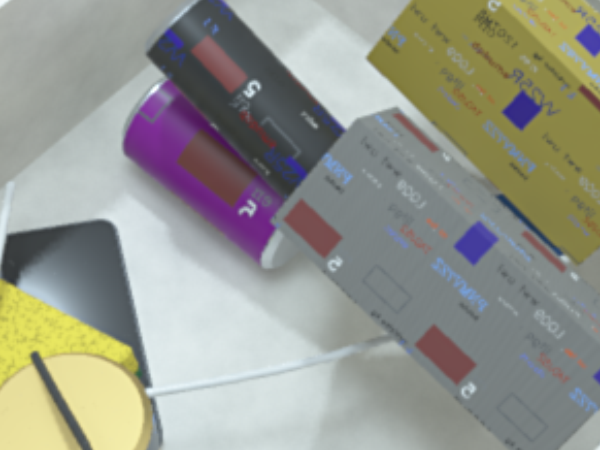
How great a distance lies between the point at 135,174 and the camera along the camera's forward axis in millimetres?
902

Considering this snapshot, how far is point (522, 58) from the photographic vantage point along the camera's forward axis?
761mm

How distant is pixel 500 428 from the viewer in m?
0.697

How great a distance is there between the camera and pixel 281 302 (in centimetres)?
86.9

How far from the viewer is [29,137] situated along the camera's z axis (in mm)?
872
